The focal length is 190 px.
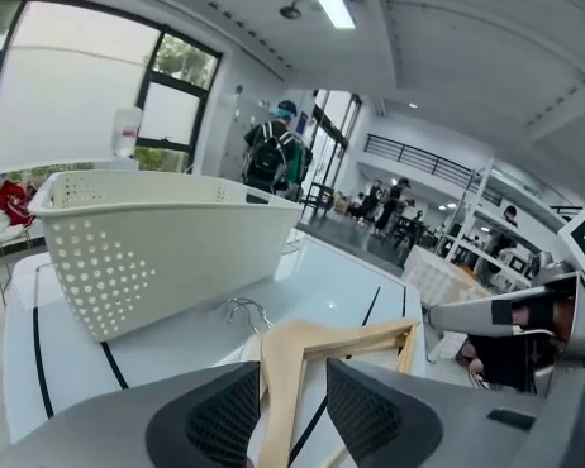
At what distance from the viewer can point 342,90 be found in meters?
2.872

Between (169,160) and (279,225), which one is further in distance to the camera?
(169,160)

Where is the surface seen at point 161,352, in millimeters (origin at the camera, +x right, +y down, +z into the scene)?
(-138, 118, 153)

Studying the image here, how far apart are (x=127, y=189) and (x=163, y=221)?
23.8 cm

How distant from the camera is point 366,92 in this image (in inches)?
104.65

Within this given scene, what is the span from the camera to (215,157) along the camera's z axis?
243.4 centimetres

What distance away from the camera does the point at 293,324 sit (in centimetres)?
20.8

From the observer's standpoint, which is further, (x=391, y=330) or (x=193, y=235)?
(x=391, y=330)

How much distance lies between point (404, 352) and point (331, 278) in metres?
0.236

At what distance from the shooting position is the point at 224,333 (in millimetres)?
206

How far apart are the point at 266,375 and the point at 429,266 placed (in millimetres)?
1500

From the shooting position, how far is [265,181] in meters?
1.784

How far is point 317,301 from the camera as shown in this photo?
13.11 inches

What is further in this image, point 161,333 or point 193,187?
point 193,187

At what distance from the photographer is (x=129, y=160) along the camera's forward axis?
155.5cm

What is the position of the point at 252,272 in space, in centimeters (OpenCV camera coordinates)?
(-6.5, 6.2, 30.4)

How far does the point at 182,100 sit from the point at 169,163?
0.911 metres

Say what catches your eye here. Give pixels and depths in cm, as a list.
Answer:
- basket [148,244]: 14.7 cm
